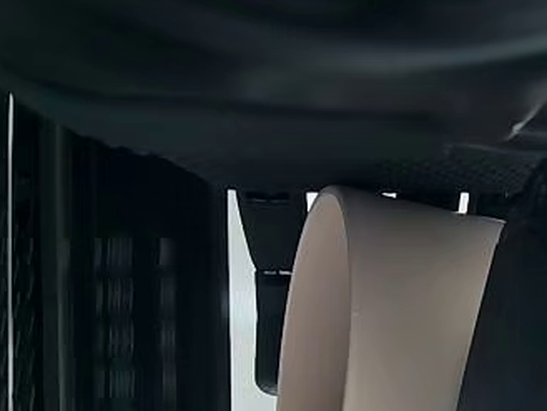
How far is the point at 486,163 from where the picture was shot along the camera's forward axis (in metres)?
0.086

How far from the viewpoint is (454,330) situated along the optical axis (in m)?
0.091

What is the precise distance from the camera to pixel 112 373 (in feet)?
1.032

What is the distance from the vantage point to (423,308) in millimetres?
92

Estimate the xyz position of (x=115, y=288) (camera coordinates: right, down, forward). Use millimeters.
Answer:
(-89, 50, 323)

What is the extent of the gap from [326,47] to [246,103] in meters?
0.012

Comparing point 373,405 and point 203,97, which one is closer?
point 203,97

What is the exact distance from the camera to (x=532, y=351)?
54 millimetres

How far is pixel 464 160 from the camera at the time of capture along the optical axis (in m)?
0.087

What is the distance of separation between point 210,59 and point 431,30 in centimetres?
2.1

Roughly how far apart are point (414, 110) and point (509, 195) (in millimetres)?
61

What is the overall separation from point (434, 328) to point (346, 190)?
0.040 metres

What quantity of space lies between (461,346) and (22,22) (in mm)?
79

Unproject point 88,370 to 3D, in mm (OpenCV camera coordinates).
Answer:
(-106, 98, 321)

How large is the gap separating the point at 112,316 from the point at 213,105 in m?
0.285

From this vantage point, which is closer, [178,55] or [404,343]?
[178,55]

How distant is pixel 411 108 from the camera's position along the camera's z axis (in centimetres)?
5.7

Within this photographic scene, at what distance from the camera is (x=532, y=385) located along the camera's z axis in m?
0.054

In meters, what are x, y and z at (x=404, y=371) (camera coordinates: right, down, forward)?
(0.024, 0.031, 0.088)

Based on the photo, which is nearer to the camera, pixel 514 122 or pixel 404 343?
pixel 514 122

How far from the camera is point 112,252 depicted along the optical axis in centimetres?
32.7
